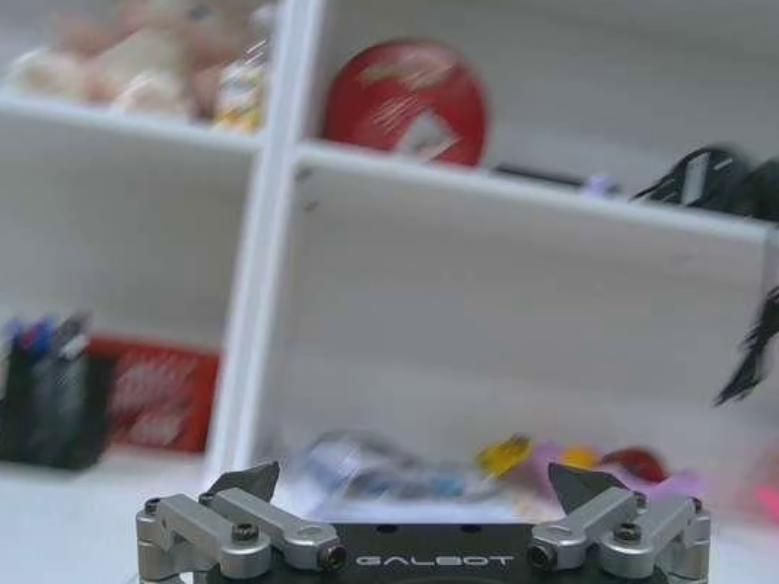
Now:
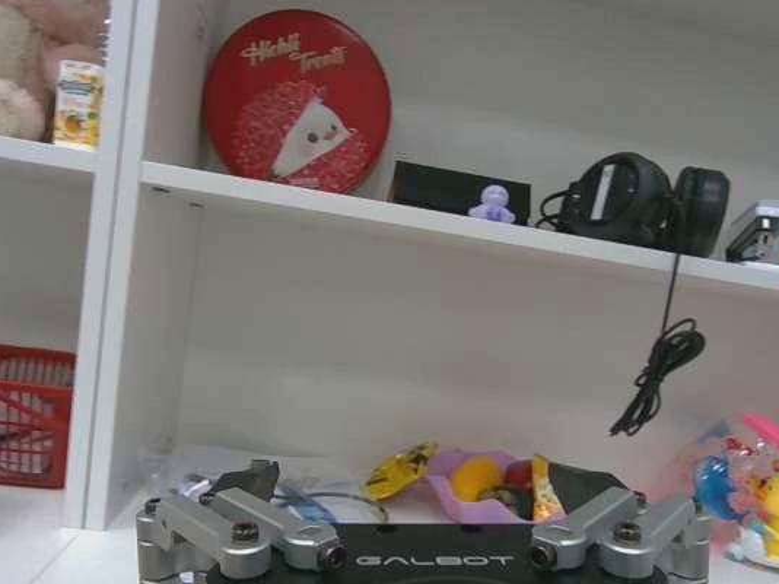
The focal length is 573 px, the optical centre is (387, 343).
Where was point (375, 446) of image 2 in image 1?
[469, 439]
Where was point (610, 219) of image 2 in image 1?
[704, 200]
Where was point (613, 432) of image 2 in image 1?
[721, 400]
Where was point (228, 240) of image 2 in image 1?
[335, 242]
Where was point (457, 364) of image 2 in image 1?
[547, 359]
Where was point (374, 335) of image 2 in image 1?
[468, 331]
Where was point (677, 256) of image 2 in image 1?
[769, 229]
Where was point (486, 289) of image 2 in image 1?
[573, 289]
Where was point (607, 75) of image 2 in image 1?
[676, 96]
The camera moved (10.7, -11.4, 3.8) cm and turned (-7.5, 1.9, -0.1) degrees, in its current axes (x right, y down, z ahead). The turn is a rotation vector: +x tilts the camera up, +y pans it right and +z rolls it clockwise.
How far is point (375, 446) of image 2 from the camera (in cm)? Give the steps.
Same point in image 1: (469, 439)
Lens distortion: small
Without the rotation = (469, 439) rotated by (7.5, -1.9, 0.1) degrees = (449, 363)
Parallax in y = 363 - 446 = -83 px
Pixels from centre = 363 - 343 = 20 px
Depth = (focal length × move down - pixels from centre × move ahead) / parallax = (573 × (-11.4) - 20 × 3.8) / (-83) = (-6532.2 - 76) / (-83) = -6608.2 / (-83) = 79.6 cm
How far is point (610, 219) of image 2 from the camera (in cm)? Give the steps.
Same point in image 1: (704, 200)
Lens distortion: small
Without the rotation = (704, 200) rotated by (7.5, -1.9, 0.1) degrees = (693, 121)
Parallax in y = 121 - 219 = -98 px
Pixels from centre = 121 - 343 = -222 px
Depth = (focal length × move down - pixels from centre × move ahead) / parallax = (573 × (-11.4) - (-222) × 3.8) / (-98) = (-6532.2 - (-843.6)) / (-98) = -5688.6 / (-98) = 58.0 cm
